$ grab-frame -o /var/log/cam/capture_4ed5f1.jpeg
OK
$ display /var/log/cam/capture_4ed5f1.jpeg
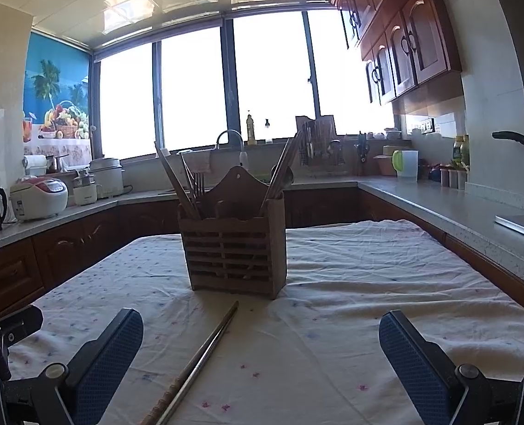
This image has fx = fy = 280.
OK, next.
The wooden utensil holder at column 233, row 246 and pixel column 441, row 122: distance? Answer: Roughly 1.57 m
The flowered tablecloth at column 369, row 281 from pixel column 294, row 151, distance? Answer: Roughly 0.22 m
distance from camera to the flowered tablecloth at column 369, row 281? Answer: Roughly 0.41 m
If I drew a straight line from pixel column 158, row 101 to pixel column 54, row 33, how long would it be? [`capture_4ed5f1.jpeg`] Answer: Roughly 1.23 m
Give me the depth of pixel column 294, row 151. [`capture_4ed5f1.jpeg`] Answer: Roughly 0.39 m
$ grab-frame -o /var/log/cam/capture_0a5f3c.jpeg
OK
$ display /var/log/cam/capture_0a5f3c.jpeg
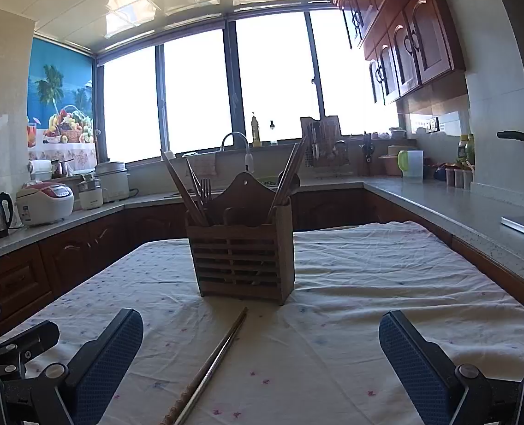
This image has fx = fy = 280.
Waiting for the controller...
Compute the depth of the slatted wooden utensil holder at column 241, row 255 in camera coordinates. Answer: Roughly 0.40 m
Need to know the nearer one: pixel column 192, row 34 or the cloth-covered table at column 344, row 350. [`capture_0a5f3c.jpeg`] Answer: The cloth-covered table at column 344, row 350
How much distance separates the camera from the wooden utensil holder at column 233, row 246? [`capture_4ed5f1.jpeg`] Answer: Roughly 0.40 m
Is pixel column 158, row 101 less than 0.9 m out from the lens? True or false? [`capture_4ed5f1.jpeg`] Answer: False
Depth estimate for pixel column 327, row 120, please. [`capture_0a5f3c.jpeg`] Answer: Roughly 1.78 m
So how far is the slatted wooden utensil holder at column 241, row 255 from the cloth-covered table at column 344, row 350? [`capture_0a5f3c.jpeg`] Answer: Roughly 0.20 m
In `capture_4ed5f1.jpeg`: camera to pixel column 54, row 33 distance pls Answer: Roughly 1.55 m
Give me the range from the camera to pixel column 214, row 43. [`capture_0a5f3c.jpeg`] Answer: Roughly 2.13 m
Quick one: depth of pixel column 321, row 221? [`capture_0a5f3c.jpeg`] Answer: Roughly 1.51 m
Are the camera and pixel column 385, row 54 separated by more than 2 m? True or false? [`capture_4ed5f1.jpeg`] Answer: False
